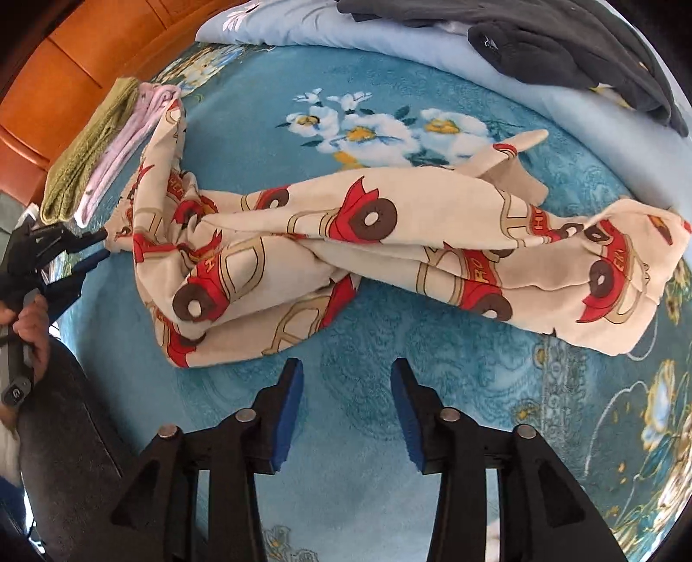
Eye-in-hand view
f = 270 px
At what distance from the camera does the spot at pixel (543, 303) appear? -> That's 12.1 cm.
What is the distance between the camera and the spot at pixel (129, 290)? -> That's 22.3 cm.
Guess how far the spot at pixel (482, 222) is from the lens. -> 11.2 cm from the camera.
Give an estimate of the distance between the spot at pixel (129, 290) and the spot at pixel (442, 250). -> Best guess: 30.4 cm.
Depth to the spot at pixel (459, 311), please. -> The camera is 15.3 cm from the spot at pixel (459, 311).
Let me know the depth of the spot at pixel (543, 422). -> It's about 12.2 cm away.
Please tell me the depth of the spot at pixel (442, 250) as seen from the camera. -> 12.8 cm.
